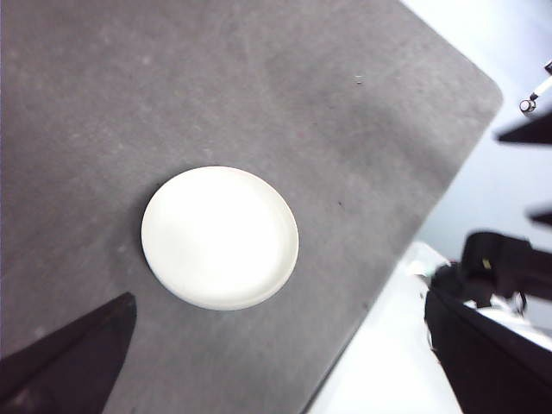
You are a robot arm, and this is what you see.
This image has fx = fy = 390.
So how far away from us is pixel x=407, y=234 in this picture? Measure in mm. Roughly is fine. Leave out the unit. 635
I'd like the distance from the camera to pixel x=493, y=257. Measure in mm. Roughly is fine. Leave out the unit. 494
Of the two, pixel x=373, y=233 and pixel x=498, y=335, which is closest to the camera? pixel x=498, y=335
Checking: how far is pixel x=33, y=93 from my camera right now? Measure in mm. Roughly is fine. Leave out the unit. 540
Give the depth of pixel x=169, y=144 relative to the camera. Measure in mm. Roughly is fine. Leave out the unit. 572
